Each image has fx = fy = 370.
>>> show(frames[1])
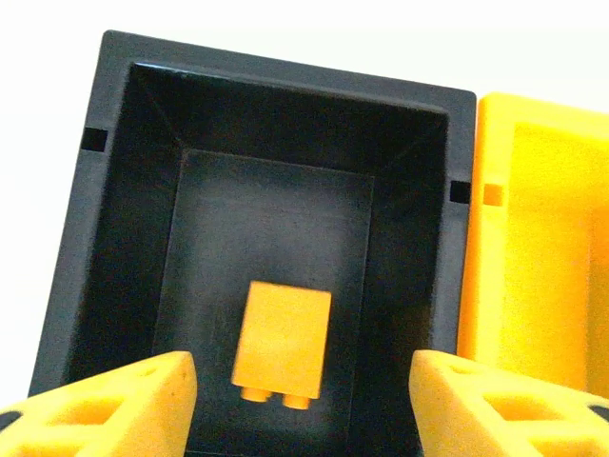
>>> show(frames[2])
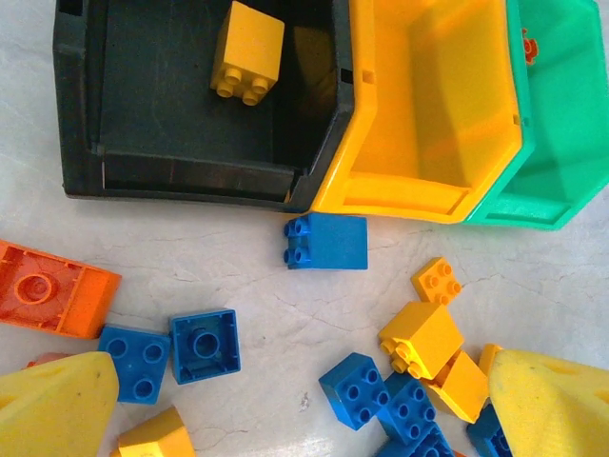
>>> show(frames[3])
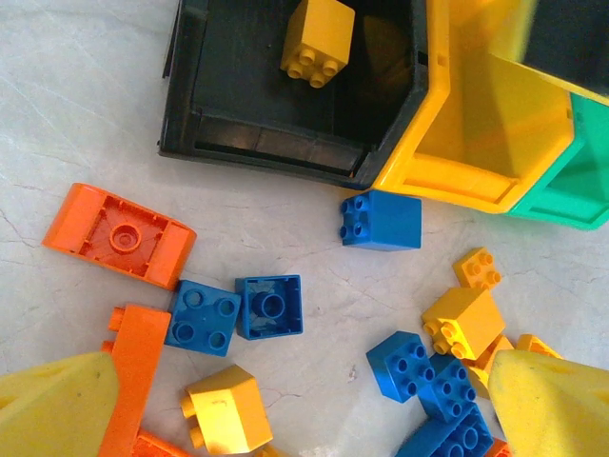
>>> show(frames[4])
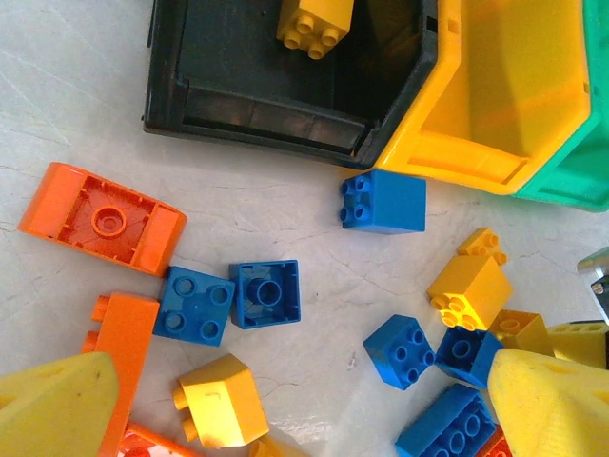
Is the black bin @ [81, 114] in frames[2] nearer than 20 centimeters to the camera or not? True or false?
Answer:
True.
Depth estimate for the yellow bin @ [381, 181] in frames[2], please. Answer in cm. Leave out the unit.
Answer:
21.6
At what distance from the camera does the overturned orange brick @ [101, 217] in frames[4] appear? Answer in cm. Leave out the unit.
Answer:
16.1
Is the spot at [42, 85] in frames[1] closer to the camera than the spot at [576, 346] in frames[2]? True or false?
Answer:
True.
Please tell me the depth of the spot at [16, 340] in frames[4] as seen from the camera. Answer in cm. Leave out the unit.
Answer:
15.7
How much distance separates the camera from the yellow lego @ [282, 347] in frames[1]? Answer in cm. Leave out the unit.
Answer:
15.0
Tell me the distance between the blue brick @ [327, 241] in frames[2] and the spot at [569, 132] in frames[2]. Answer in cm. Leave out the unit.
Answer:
24.4
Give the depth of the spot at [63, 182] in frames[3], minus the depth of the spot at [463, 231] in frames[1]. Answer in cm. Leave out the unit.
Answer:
6.5
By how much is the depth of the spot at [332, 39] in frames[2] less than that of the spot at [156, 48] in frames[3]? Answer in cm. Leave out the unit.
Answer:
2.9
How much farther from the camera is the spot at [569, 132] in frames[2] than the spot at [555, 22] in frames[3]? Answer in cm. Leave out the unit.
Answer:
15.7
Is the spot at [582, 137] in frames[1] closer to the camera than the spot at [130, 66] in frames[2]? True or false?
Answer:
True.
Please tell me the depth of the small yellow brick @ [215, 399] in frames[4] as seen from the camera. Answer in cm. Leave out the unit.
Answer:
16.6
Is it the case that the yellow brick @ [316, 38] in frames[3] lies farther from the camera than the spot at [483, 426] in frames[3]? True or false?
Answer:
False.
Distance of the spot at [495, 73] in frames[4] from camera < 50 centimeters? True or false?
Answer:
True.
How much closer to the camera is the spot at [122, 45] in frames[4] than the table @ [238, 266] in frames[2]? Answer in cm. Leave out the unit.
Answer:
3.6
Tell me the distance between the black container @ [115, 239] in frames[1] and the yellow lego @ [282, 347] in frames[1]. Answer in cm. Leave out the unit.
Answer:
7.5
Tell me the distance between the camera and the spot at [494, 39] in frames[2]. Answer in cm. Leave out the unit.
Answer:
23.7
